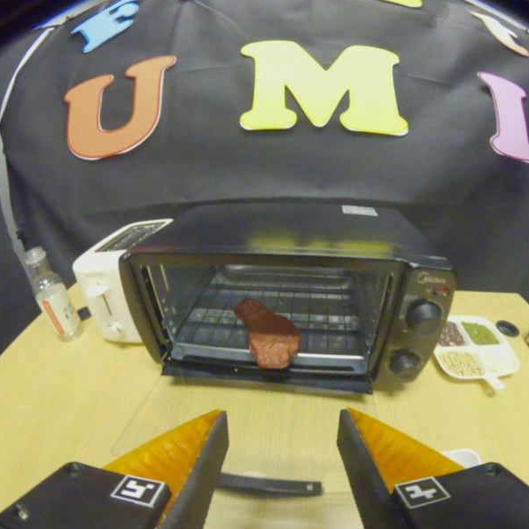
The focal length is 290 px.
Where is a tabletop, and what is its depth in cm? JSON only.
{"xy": [66, 414], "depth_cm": 26.2}
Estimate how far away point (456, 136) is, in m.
0.44
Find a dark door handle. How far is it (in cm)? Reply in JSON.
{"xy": [271, 486], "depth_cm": 19.6}
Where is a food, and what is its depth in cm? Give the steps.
Pixel: (269, 334)
Endpoints: (248, 340), (293, 322)
Size in pixels = sqrt((293 - 248)**2 + (340 - 322)**2) = 48 px
Physical size ~ 5.9 cm
Distance = focal length * physical size / size in pixels = 290 * 5.9 / 48 = 35.6 cm
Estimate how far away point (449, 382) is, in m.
0.33
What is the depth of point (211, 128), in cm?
46.7
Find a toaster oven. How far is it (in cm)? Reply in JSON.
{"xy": [294, 295], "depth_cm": 44.8}
